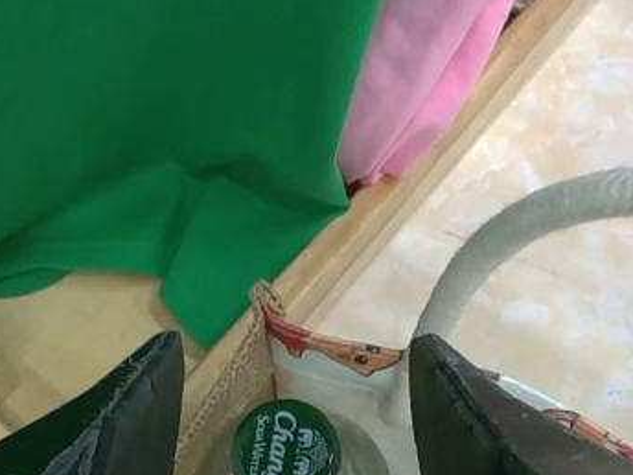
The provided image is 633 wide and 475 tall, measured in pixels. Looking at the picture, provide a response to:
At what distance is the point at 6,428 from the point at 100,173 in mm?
127

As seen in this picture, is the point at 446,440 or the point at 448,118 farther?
the point at 448,118

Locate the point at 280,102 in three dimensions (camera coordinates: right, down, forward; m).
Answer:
(-0.014, -0.052, 0.278)

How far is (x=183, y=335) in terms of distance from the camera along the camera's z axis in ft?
1.18

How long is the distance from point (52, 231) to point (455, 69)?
0.21m

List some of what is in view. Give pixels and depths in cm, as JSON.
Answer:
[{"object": "green Chang cap", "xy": [286, 453], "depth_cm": 17.0}]

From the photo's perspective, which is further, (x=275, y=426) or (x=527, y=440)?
(x=275, y=426)

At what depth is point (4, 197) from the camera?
322mm

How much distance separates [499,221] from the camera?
0.498 feet

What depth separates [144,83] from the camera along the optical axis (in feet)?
0.99

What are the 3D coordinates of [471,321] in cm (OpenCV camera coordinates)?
(7.9, 4.3, 37.0)

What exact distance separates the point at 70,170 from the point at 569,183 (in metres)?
0.26

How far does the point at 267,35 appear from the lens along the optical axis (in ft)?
0.83

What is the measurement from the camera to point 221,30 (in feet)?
0.88

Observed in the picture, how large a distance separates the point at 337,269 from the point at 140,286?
109mm

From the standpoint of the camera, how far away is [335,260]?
331mm

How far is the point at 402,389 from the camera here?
0.21m

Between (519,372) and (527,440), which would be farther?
(519,372)
